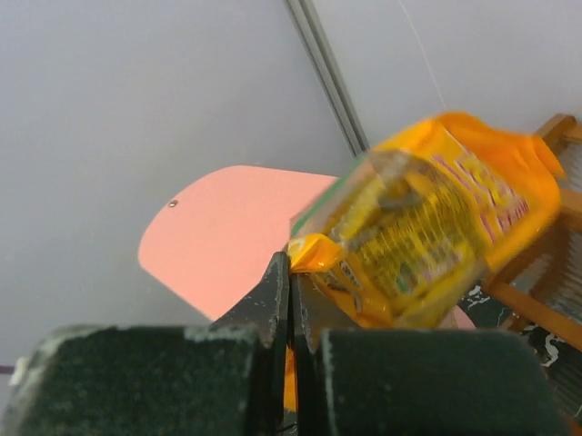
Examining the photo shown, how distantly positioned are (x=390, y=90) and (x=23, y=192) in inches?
21.75

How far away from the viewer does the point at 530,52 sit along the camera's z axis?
0.340 meters

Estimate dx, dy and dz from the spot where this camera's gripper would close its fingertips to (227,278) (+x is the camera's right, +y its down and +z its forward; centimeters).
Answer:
(-5.9, 3.2, 17.5)

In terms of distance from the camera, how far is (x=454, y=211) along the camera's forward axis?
0.142 m

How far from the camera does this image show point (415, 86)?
0.499m

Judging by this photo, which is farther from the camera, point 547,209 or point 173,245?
point 173,245

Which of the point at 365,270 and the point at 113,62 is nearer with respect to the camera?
the point at 365,270

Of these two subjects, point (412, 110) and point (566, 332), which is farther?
point (412, 110)

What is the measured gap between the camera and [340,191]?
0.142m

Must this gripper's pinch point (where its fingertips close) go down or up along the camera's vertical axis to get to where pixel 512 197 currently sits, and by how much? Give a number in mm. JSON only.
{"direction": "up", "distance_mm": 30}

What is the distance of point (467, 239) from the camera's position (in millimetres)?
143

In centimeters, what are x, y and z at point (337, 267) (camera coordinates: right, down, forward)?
(1.5, 1.6, 12.3)

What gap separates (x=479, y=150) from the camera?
0.153 metres

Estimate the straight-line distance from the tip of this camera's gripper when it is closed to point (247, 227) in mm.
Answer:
222

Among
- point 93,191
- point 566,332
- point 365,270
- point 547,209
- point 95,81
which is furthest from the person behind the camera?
point 93,191

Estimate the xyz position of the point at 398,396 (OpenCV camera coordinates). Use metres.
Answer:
(0.009, 0.015, 0.030)

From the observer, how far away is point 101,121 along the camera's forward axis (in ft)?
1.647

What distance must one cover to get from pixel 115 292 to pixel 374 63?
0.567 m

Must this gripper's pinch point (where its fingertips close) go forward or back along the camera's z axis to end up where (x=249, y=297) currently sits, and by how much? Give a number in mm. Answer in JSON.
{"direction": "back", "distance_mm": 48}

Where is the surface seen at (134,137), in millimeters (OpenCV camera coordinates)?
(-241, -127, 531)

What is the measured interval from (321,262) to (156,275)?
31.1 centimetres

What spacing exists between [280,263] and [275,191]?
0.879ft

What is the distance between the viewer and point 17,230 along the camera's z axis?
0.506m

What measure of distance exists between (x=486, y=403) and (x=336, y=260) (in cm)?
9.3

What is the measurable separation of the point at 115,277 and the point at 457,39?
606 millimetres

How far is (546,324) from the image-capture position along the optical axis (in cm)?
36.5

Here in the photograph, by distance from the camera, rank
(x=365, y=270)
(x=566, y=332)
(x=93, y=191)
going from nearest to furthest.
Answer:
(x=365, y=270) → (x=566, y=332) → (x=93, y=191)
